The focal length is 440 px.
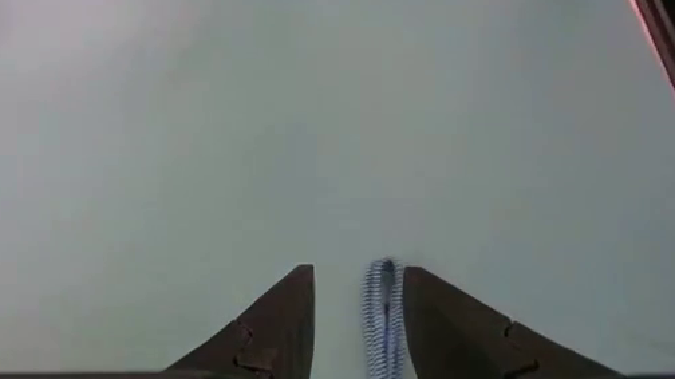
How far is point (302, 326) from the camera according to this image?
7.6 centimetres

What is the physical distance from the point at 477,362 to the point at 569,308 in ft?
0.727

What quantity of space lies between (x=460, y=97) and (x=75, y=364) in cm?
31.7

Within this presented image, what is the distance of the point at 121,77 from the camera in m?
0.361

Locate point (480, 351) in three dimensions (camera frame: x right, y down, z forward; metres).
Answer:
(0.022, 0.025, 0.066)

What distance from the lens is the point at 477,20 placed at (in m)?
0.390

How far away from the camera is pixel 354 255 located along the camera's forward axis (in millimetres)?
272

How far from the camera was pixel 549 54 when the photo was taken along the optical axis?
36.6 centimetres

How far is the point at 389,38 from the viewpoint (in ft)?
1.248

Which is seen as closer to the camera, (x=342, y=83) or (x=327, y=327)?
(x=327, y=327)

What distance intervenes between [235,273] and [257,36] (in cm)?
22.2

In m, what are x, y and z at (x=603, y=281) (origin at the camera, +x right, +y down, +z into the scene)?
(0.159, 0.055, 0.261)

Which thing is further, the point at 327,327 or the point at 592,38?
the point at 592,38

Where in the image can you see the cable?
[383,338]

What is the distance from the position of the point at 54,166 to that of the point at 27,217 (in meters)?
0.043

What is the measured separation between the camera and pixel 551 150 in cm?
31.4

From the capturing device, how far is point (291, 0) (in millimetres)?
411

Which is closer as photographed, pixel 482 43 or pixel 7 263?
pixel 7 263
